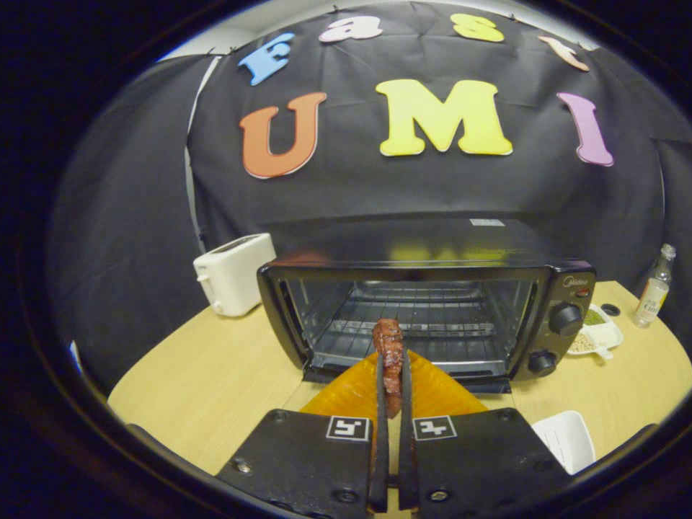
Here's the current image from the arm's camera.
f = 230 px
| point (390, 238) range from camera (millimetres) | 271 |
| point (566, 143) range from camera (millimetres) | 321 |
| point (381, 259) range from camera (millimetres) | 208 |
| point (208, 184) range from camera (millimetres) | 699 |
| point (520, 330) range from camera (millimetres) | 175 |
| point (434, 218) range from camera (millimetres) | 535 |
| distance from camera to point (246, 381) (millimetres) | 295 |
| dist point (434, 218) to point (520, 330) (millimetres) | 416 |
